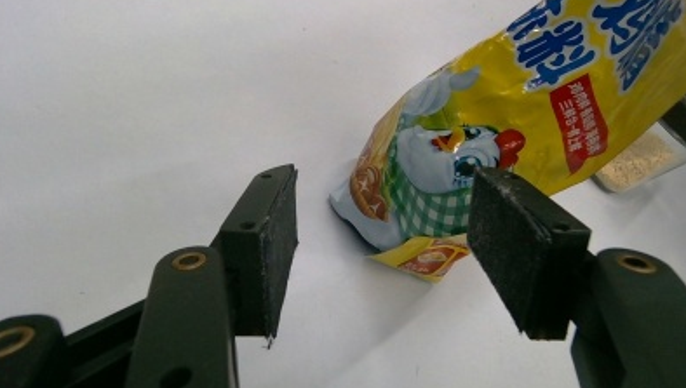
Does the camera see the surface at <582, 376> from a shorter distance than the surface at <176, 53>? Yes
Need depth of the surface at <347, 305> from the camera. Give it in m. 0.182 m.
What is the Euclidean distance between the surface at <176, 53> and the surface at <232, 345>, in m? I get 0.204 m.
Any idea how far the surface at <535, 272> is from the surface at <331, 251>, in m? Around 0.127 m, point to point.
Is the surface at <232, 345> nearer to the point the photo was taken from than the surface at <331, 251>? Yes
